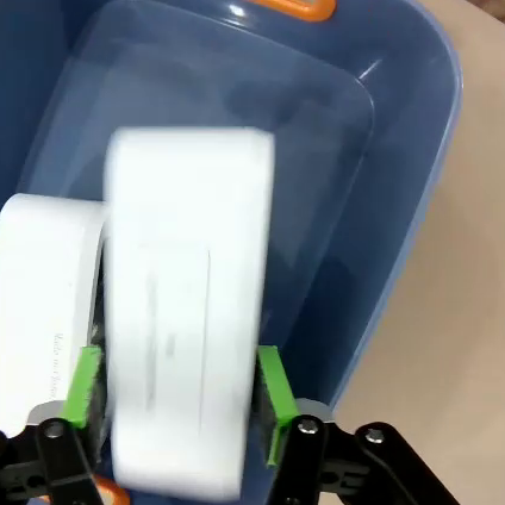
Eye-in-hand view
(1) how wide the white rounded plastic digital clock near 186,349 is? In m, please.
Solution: 0.058 meters
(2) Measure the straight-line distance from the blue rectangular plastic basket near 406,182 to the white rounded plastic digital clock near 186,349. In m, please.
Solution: 0.106 meters
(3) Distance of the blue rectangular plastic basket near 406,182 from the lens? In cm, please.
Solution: 15.5 centimeters
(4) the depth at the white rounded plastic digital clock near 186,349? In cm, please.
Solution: 15.6 centimeters
